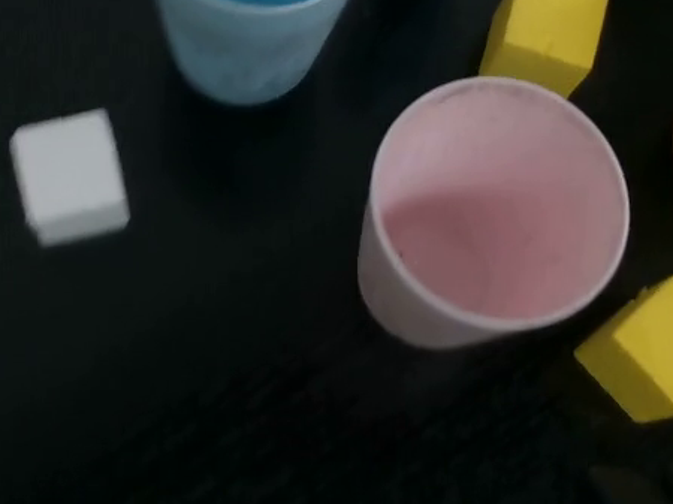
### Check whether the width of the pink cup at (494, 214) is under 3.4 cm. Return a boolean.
False

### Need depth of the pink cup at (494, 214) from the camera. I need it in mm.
368 mm from the camera.

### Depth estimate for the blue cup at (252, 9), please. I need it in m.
I'd estimate 0.293 m.

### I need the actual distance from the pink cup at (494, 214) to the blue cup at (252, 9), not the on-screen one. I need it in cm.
About 13.3 cm apart.

